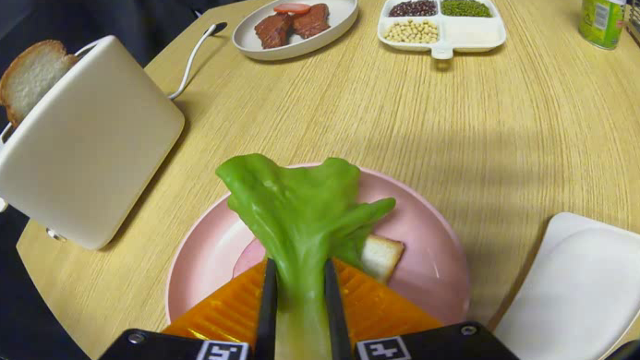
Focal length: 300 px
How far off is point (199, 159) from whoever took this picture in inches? 12.6 inches.
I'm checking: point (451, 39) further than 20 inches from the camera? No.
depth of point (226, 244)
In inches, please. 8.9 inches.
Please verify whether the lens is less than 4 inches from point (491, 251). No.
